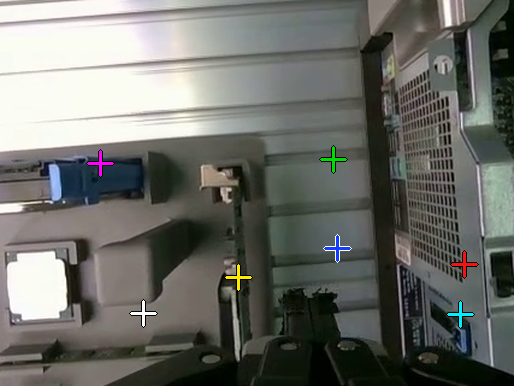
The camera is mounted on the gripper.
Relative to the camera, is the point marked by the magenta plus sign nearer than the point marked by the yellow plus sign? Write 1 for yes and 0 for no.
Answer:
1
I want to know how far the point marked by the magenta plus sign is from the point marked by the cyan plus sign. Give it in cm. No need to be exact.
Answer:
Approximately 20 cm
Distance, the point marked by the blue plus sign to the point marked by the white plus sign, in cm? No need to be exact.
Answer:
Approximately 16 cm
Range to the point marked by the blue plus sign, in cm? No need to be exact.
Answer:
Approximately 37 cm
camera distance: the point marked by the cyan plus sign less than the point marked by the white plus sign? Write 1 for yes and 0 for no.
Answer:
1
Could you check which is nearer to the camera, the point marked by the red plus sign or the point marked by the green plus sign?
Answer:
The point marked by the red plus sign
